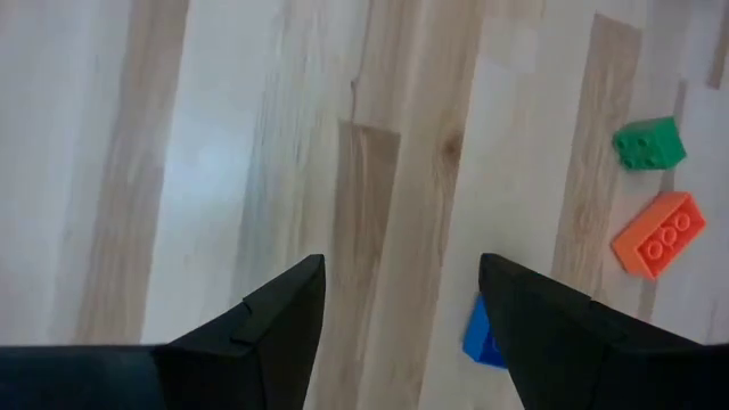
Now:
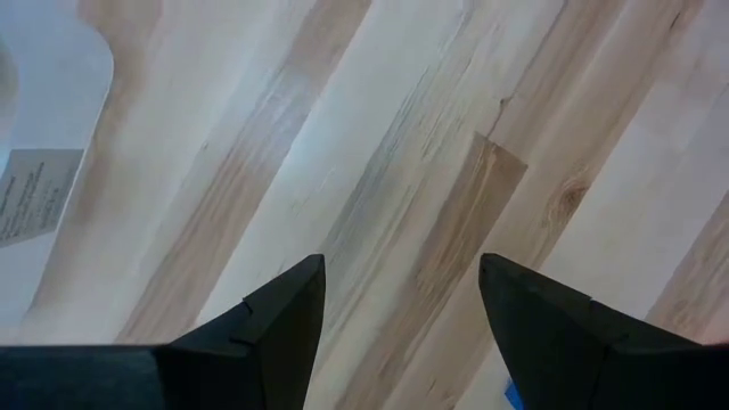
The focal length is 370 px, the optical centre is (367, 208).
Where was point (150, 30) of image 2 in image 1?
out of view
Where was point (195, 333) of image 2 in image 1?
on the gripper
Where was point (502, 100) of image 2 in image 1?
[352, 82]
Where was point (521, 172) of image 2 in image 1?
[396, 143]
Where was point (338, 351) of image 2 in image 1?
hidden
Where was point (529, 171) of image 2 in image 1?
[403, 139]
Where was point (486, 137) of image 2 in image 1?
[351, 122]
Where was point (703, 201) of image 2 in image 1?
[564, 109]
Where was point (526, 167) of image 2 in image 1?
[400, 136]
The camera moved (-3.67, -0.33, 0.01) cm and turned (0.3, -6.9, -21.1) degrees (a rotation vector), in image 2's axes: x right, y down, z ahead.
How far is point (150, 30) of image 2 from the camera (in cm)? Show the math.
Match in image 1: out of view, so can't triangulate
Estimated depth ≈ 19.7 cm
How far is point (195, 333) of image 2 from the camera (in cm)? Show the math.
Match in image 1: it moves with the camera, so can't triangulate
Estimated depth ≈ 6.4 cm
